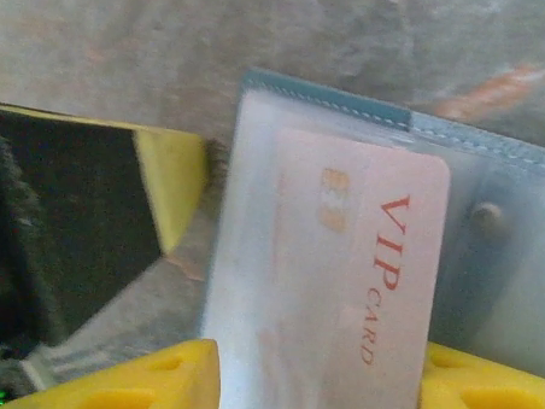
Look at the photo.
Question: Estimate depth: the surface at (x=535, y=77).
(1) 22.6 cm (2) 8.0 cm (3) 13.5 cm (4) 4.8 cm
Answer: 2

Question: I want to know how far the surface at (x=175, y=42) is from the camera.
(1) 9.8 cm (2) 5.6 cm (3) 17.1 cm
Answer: 3

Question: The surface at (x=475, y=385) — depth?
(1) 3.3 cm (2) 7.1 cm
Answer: 2

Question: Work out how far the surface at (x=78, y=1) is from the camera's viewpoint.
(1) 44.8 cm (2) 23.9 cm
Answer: 2

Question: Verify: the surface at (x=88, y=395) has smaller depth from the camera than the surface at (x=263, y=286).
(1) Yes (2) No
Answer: 1

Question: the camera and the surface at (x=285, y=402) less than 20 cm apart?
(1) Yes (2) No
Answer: 1

